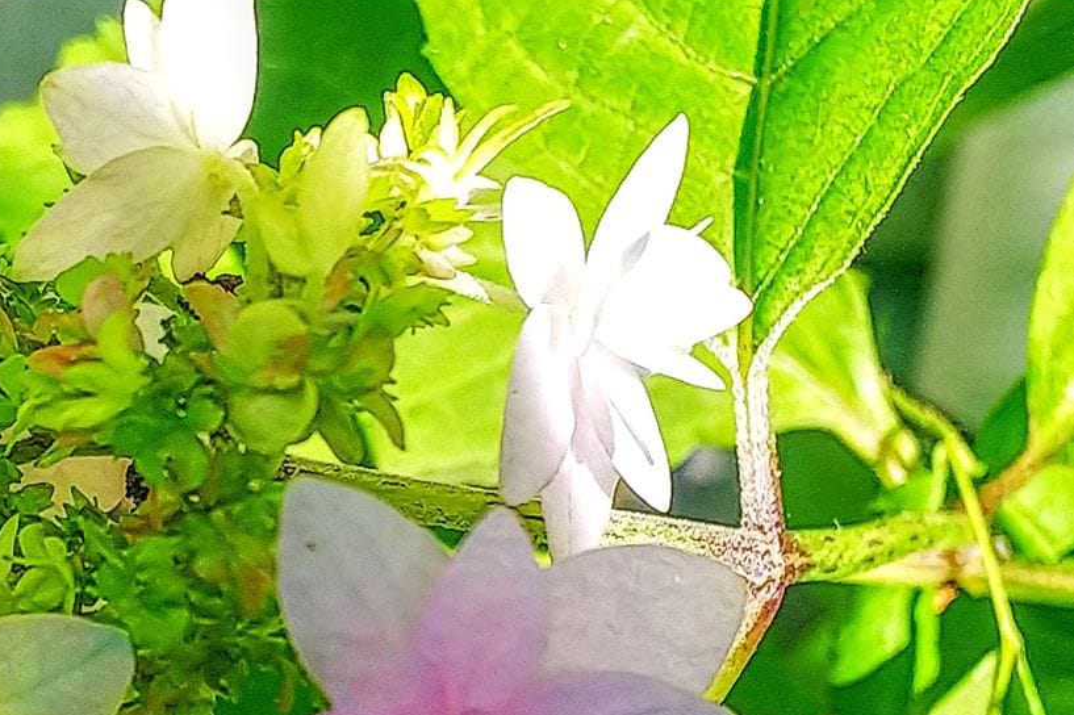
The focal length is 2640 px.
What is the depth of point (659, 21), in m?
0.20
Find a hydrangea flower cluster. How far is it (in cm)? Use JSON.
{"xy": [204, 567], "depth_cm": 16.0}
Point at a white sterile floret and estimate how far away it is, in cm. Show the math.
Position in the image: (605, 341)
Opposite edges: (560, 552), (677, 117)
Span in pixels = √((677 - 560)² + (552 - 117)²) = 450 px
Physical span ≈ 2.9 cm
Depth = focal length × physical span / span in pixels = 2640 × 2.9 / 450 = 17.0 cm
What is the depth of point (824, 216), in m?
0.20
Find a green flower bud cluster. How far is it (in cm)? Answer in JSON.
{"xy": [146, 408], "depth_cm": 16.0}
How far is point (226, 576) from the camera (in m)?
0.16
